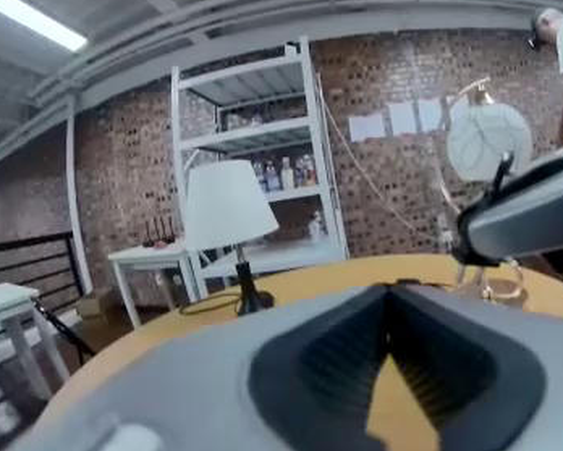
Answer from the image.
Q: The spot at pixel (275, 89) is how far from the camera?
A: 5.6 ft
Q: closest to cam between the spot at pixel (251, 20) and the spot at pixel (292, 188)?
A: the spot at pixel (292, 188)
Q: In the actual world, the spot at pixel (334, 275) is how far from the spot at pixel (251, 20)?
A: 7.1 ft
Q: From where this photo was taken, how far away is the spot at pixel (439, 88)?
A: 4.7 ft
Q: Distance between the spot at pixel (355, 113) and the spot at pixel (463, 88) please
A: 3.2 ft
Q: How far apart, point to point, are the spot at pixel (292, 188) and the spot at pixel (439, 88)?
A: 4.8 ft
Q: What distance is the spot at pixel (355, 113) from the camera at?
A: 5.5 ft
Q: Camera distance of the spot at pixel (334, 275)?
A: 2.4 ft
